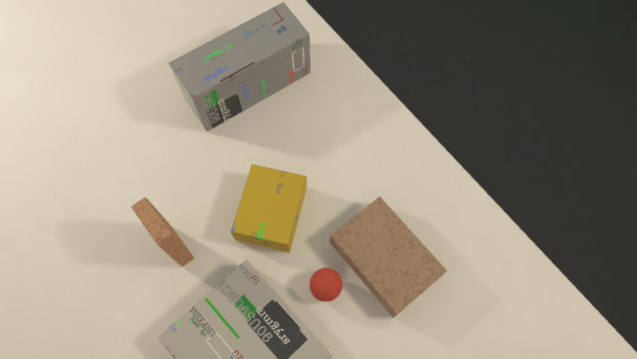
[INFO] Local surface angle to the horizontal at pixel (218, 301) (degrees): 0
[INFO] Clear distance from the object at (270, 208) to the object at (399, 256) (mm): 31
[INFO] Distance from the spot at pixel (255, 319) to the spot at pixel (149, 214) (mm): 113
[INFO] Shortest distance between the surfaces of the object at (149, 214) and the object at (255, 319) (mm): 37
